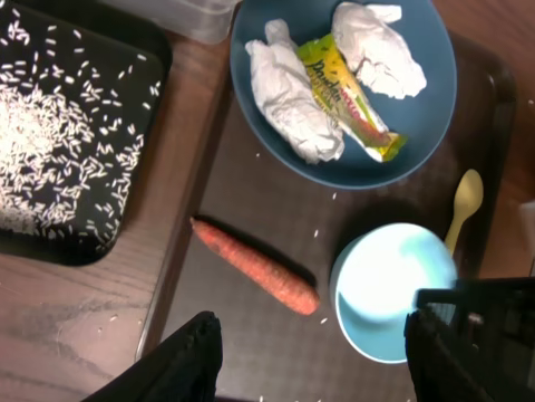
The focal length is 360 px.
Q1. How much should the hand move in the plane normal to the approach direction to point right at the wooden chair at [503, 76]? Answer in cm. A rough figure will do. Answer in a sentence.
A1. I'd need a view that shows the wooden chair, and this one doesn't.

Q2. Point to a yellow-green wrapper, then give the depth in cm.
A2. [348, 95], 33 cm

